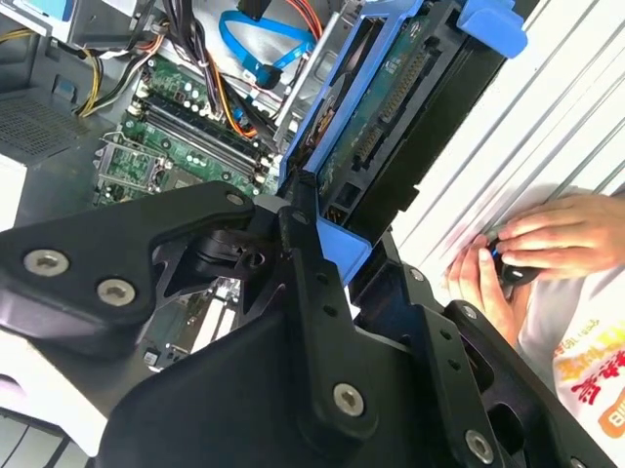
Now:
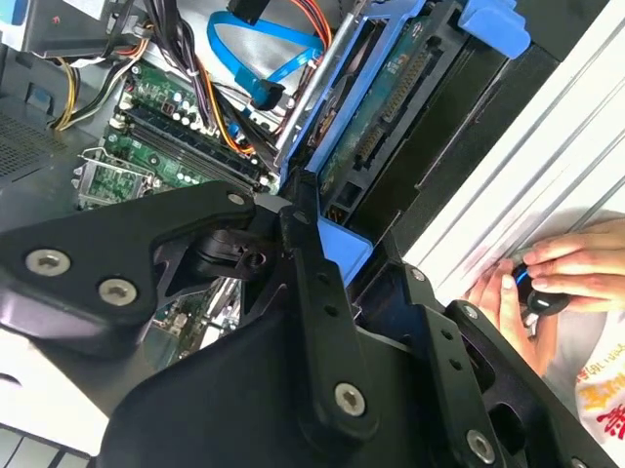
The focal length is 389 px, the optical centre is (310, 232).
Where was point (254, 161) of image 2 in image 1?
[255, 144]
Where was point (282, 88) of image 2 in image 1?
[281, 71]
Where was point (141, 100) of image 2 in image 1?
[155, 90]
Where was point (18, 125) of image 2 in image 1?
[47, 111]
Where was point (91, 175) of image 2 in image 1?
[109, 157]
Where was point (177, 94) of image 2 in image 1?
[188, 84]
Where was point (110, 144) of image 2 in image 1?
[127, 130]
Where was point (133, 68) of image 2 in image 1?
[149, 61]
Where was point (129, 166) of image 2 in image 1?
[144, 149]
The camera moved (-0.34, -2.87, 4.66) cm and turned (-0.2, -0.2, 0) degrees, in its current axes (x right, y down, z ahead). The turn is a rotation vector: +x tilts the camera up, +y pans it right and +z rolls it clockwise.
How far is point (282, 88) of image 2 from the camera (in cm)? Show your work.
Same point in image 1: (281, 71)
Lens distortion: small
Without the rotation = (281, 71) rotated by (0.2, 0.2, 0) degrees = (282, 69)
Parallax in y = 69 - 88 = -19 px
Pixels from centre = 69 - 232 = -163 px
Depth = (focal length * move down - pixels from centre * move ahead) / parallax = (389 * (-2.87) - (-163) * 4.66) / (-19) = (-1116.43 - (-759.58)) / (-19) = -356.85 / (-19) = 18.8 cm
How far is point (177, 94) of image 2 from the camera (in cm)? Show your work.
Same point in image 1: (188, 84)
Lens distortion: small
Without the rotation = (188, 84) rotated by (0.2, 0.2, 0) degrees = (189, 83)
Parallax in x = 189 - 177 = 12 px
Pixels from centre = 189 - 310 = -121 px
Depth = (focal length * move right - pixels from centre * move ahead) / parallax = (389 * (-0.34) - (-121) * 4.66) / 12 = (-132.26 - (-563.86)) / 12 = 431.6 / 12 = 36.0 cm
